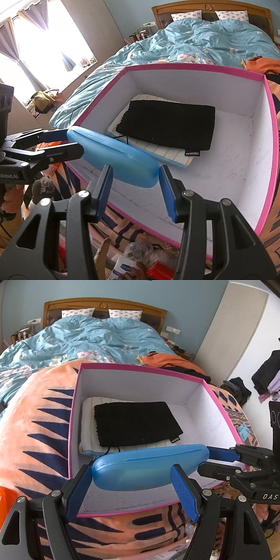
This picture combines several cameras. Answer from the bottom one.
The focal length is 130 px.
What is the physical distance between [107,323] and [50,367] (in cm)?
115.8

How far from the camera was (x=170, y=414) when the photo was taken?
29.0 cm

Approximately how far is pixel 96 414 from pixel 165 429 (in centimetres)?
13.6

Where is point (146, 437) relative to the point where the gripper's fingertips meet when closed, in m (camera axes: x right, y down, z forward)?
(0.019, -0.014, 0.105)

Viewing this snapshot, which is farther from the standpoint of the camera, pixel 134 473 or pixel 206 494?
pixel 134 473

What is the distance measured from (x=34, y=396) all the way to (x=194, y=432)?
418 millimetres

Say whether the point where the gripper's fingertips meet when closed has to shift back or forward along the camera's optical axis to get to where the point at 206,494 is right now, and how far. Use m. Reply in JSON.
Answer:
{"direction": "back", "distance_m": 0.060}

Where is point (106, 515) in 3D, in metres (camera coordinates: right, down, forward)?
(-0.027, 0.078, 0.086)

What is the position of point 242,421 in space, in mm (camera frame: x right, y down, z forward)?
(462, -7, 463)

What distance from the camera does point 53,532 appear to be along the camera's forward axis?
33 mm

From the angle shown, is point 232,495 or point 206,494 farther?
point 232,495

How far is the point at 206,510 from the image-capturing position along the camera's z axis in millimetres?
53

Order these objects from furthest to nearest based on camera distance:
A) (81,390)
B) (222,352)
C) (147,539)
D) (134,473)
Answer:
(222,352) > (81,390) > (147,539) > (134,473)

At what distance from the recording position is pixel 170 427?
0.267 meters

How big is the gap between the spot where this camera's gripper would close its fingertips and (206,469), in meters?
0.084

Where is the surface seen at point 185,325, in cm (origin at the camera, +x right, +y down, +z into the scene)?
(74.9, -152.7, 163.9)

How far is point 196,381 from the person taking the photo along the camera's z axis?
0.297m

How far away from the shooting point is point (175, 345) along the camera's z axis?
1897mm

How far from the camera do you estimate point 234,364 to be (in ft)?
4.469

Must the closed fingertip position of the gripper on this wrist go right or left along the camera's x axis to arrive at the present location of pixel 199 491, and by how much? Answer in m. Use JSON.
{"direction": "right", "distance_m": 0.048}

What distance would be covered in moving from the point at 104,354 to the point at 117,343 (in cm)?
28.0

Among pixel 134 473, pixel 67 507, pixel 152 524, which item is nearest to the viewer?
pixel 67 507

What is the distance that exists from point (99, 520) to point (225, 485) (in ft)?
0.723

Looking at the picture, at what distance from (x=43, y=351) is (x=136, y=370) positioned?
2.414ft

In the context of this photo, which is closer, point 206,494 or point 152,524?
point 206,494

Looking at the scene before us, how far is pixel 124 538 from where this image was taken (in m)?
0.142

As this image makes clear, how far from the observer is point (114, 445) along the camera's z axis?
200mm
